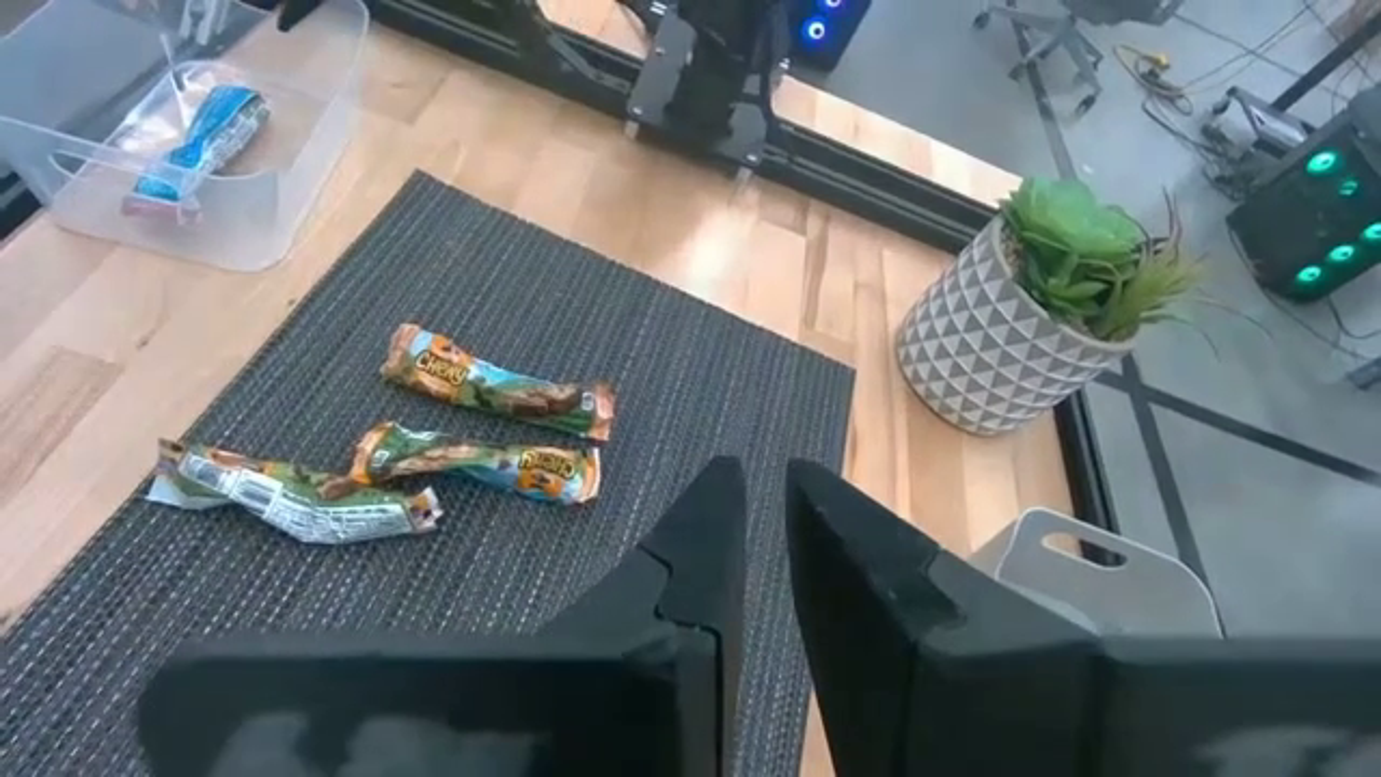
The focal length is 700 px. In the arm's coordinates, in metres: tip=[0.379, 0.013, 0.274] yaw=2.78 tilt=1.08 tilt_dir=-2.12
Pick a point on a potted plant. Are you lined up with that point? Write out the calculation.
Potted plant: pixel (1032, 311)
Spot straight below the gripper: below the image
Error right in the image ≈ 0.276 m
Error up in the image ≈ 0.270 m
Image right, in the arm's axes = (cos(yaw), sin(yaw)) = (cos(2.78), sin(2.78)) = (-0.935, 0.354)
Image up, in the arm's axes = (-sin(yaw), cos(yaw)) = (-0.354, -0.935)
Move = error right * image right + error up * image up = 0.276 * (-0.935, 0.354) + 0.270 * (-0.354, -0.935) = (-0.354, -0.155) m
New position = tip + move = (0.379, 0.013) + (-0.354, -0.155) = (0.025, -0.142) m
Length of the move = sqrt((-0.354)^2 + (-0.155)^2) = 0.386 m
Lined up (within 0.02 m)? 0.386 >= 0.02, so no
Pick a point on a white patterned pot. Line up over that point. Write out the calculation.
White patterned pot: pixel (995, 363)
Spot straight below the gripper: below the image
Error right in the image ≈ 0.284 m
Error up in the image ≈ 0.268 m
Image right, in the arm's axes = (cos(yaw), sin(yaw)) = (cos(2.78), sin(2.78)) = (-0.935, 0.354)
Image up, in the arm's axes = (-sin(yaw), cos(yaw)) = (-0.354, -0.935)
Move = error right * image right + error up * image up = 0.284 * (-0.935, 0.354) + 0.268 * (-0.354, -0.935) = (-0.360, -0.150) m
New position = tip + move = (0.379, 0.013) + (-0.360, -0.150) = (0.019, -0.137) m
Length of the move = sqrt((-0.360)^2 + (-0.150)^2) = 0.390 m
Lined up before the move (within 0.02 m)? 0.390 >= 0.02, so no
